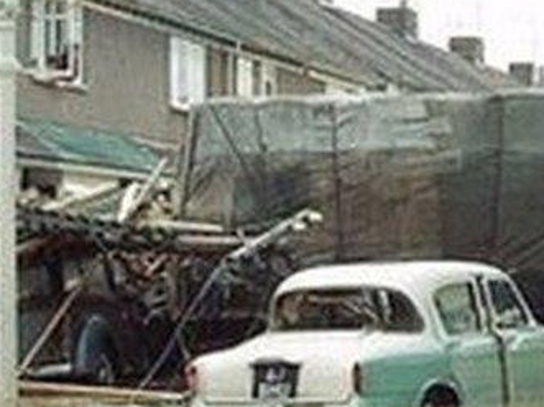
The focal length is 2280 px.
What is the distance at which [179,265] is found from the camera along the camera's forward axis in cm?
2394

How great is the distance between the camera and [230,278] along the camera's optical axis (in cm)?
2359

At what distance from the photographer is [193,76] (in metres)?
41.0

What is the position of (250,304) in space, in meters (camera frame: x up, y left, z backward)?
(-1.06, 0.22, -23.90)

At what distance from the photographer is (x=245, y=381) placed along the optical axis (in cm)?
1705

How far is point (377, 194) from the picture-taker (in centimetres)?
2550

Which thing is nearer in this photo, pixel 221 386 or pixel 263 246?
pixel 221 386

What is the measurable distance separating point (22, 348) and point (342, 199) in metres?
4.30

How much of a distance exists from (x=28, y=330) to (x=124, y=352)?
102 cm

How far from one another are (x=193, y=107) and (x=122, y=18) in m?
11.7

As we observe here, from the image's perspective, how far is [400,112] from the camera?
2586cm

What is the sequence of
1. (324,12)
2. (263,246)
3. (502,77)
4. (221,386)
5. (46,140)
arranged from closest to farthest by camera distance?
(221,386) → (263,246) → (46,140) → (324,12) → (502,77)

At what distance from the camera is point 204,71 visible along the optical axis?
41.7 meters

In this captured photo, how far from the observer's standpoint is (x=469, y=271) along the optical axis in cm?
1863

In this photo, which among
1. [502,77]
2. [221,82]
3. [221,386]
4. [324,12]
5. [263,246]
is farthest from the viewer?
[502,77]

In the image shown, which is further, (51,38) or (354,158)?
(51,38)

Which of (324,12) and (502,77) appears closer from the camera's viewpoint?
(324,12)

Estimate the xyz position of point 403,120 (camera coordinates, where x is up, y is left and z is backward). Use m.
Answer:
(0.94, -1.49, -25.82)

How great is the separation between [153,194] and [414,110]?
312 cm

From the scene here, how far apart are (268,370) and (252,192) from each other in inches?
349

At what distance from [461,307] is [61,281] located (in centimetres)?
633

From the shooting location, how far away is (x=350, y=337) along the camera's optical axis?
17.4 metres

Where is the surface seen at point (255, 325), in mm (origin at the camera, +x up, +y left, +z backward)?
(-1288, 172, -23983)
